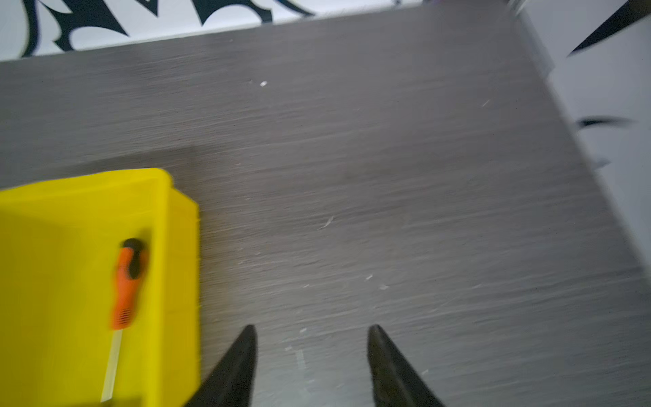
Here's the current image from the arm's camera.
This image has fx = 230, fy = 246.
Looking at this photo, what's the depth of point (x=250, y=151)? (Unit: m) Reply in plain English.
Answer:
The distance between the lens and point (x=250, y=151) is 0.295 m.
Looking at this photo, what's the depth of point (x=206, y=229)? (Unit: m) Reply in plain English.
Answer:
The distance between the lens and point (x=206, y=229) is 0.268 m.
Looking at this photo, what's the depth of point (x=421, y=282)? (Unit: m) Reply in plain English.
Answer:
The distance between the lens and point (x=421, y=282) is 0.242 m.
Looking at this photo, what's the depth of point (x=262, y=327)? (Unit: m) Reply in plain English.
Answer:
The distance between the lens and point (x=262, y=327) is 0.236 m.
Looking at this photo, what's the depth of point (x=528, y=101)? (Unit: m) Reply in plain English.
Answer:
The distance between the lens and point (x=528, y=101) is 0.306 m.
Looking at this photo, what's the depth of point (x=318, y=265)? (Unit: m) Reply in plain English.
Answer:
The distance between the lens and point (x=318, y=265) is 0.251 m.
